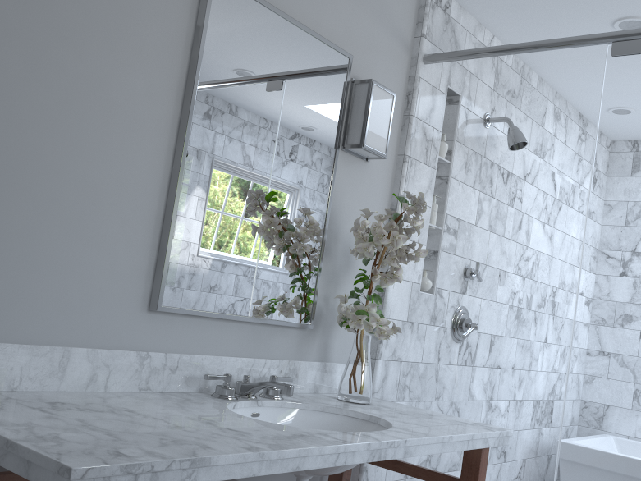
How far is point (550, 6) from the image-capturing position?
3.05m

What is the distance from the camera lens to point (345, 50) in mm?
2609

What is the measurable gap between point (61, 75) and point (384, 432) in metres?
1.21

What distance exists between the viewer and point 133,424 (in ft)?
4.89

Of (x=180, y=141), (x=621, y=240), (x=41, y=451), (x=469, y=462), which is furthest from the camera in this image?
(x=621, y=240)

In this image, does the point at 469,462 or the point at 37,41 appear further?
the point at 469,462

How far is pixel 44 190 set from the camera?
5.64 feet

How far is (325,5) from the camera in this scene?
8.22 ft

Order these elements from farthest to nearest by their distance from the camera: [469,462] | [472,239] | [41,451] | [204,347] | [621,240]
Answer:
1. [621,240]
2. [472,239]
3. [469,462]
4. [204,347]
5. [41,451]

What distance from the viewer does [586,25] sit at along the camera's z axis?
10.5ft

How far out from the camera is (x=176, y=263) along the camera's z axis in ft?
6.62

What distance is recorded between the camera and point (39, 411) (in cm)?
148

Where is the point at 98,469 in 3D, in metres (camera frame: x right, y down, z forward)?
(-0.35, 0.36, 1.12)

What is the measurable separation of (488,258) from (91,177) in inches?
186

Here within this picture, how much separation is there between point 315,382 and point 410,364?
121 inches

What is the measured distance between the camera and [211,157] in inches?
82.5

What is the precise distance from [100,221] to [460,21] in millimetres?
1968

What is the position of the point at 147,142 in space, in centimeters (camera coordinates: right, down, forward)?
(-46, -26, 195)

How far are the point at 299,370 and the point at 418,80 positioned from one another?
1.26 meters

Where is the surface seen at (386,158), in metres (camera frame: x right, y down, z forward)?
(0.24, -0.30, 2.69)

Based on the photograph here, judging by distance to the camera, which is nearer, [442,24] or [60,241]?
[60,241]

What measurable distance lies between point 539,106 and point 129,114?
19.1 ft

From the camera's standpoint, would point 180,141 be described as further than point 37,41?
Yes
